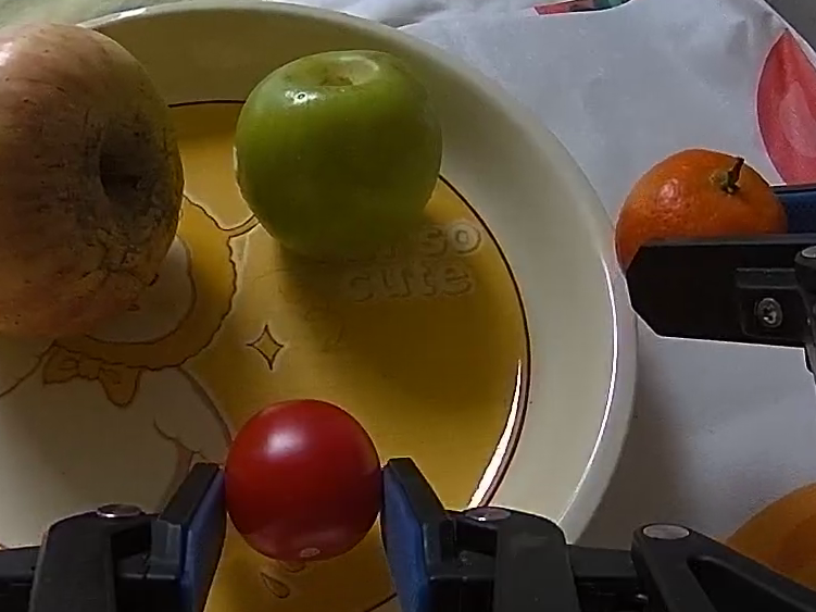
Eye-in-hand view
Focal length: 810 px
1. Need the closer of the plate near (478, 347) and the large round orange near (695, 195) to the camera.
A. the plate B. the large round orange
B
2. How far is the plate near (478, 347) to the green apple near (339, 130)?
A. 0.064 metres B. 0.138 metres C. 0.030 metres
A
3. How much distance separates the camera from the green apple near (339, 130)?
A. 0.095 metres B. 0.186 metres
B
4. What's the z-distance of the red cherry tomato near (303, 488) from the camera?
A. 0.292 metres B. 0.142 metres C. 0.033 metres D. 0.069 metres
B
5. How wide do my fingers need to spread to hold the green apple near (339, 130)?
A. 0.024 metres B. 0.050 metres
B
